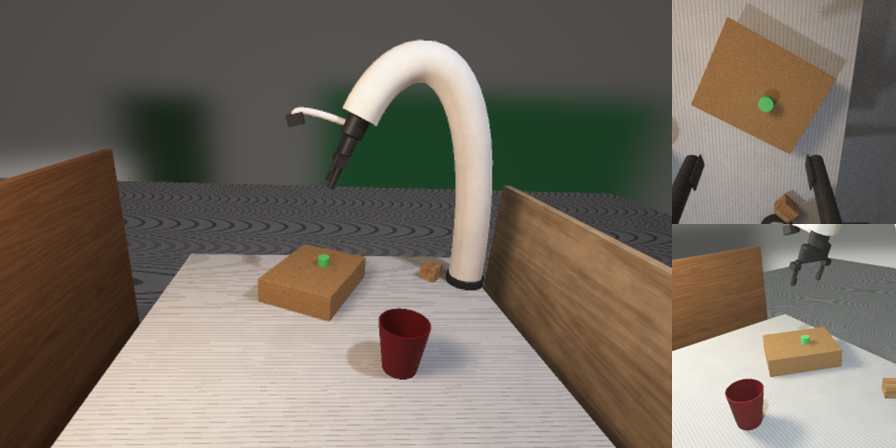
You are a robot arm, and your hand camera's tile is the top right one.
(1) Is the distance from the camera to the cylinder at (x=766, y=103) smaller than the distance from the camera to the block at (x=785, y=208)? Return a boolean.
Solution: True
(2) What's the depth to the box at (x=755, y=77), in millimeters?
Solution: About 302mm.
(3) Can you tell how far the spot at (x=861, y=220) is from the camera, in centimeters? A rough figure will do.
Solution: About 159cm.
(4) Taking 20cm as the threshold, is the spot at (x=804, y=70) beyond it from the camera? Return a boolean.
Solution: True
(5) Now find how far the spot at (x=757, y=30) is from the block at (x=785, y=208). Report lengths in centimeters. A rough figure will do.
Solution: About 40cm.
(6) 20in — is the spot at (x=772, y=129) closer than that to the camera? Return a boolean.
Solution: True
